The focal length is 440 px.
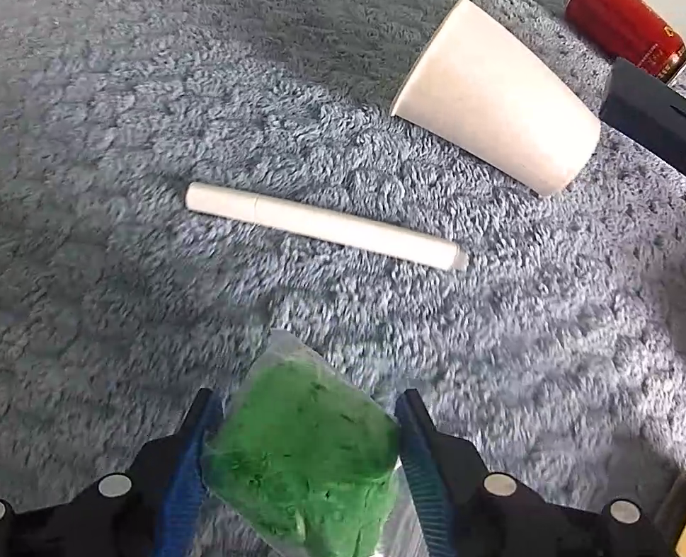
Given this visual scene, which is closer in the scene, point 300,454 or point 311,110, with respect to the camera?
point 300,454

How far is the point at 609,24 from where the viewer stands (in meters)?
0.253

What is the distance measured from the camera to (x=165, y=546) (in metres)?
0.063

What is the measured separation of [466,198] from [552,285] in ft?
0.185

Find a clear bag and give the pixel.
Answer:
(307, 482)

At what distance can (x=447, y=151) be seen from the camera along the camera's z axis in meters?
0.202

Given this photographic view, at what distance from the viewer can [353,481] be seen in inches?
3.62

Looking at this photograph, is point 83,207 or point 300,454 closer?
point 300,454

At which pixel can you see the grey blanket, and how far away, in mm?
(24, 213), 157 mm

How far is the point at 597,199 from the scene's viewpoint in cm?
21.2

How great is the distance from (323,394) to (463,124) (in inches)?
5.26

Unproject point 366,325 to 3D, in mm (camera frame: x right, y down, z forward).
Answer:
(9, 17, 163)

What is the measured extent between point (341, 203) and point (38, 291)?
133 mm

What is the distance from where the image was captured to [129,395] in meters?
0.139

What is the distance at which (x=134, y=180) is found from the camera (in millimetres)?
171

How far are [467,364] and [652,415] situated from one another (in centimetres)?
11.2

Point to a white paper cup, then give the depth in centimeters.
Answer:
(498,96), 16.3 centimeters

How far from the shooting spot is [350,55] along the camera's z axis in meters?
0.219

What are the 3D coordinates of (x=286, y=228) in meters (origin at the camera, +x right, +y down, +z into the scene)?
(-0.022, -0.020, 0.172)

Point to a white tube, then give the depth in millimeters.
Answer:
(325,227), 171 millimeters
